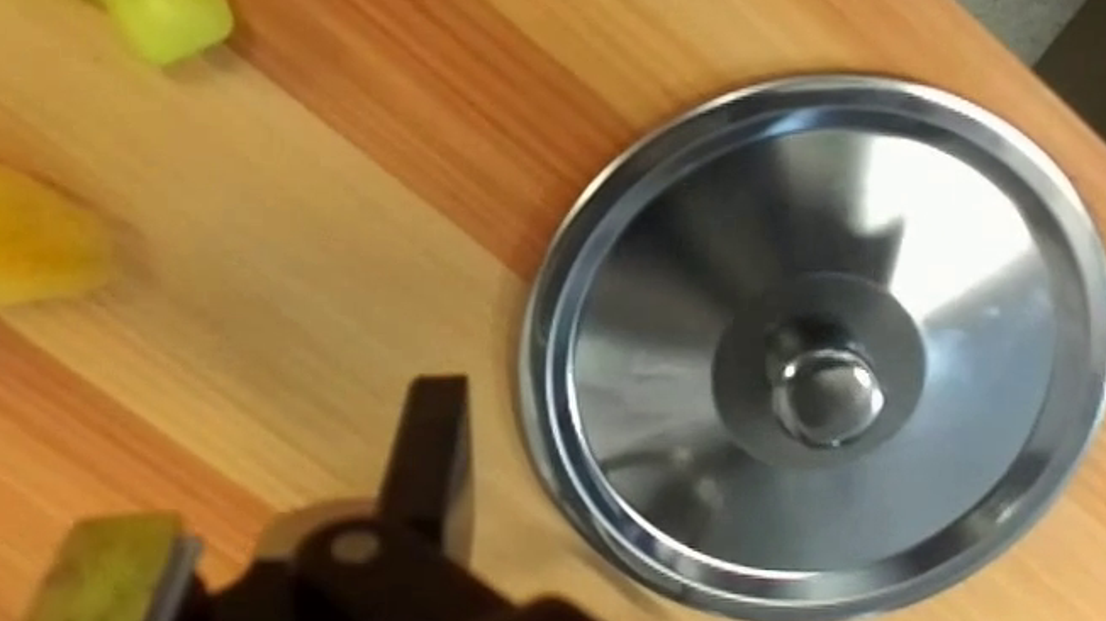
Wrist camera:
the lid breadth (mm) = 101
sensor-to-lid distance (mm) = 210
